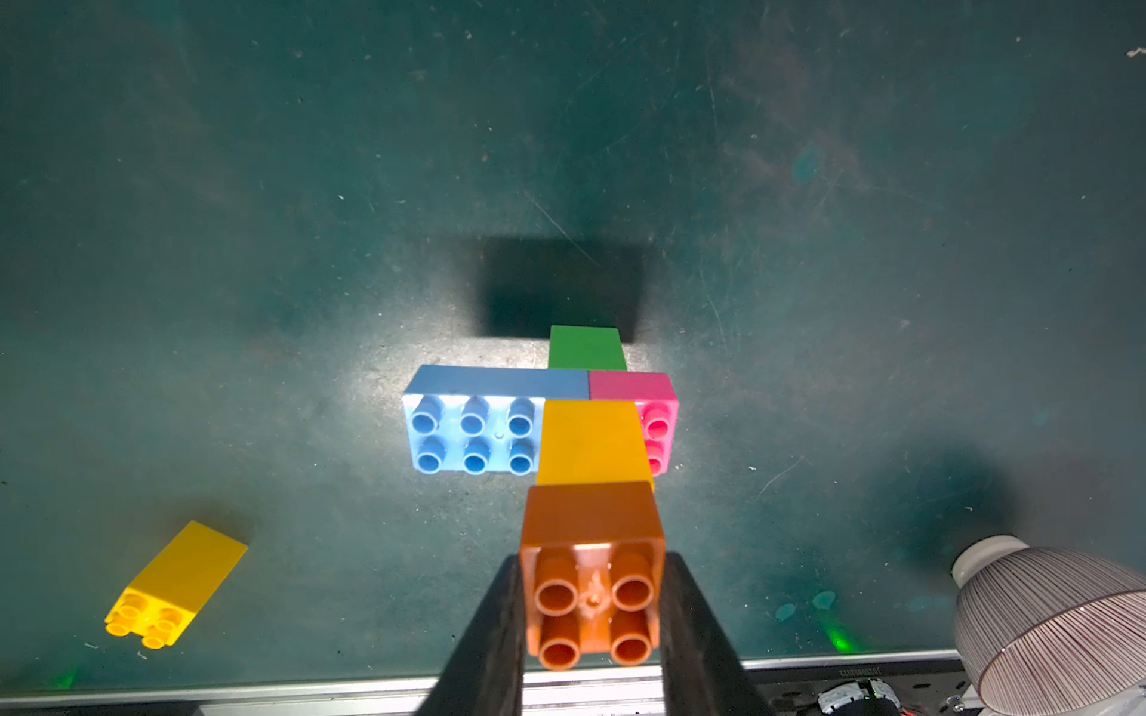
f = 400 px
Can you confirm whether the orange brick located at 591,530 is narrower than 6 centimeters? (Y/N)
Y
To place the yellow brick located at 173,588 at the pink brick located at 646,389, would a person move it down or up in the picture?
up
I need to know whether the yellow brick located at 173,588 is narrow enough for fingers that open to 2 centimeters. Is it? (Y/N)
N
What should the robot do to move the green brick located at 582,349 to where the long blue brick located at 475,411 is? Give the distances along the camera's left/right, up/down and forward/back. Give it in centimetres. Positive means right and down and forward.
(-3.6, +2.0, -3.2)
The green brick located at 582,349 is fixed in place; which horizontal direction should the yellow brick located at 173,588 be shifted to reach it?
right
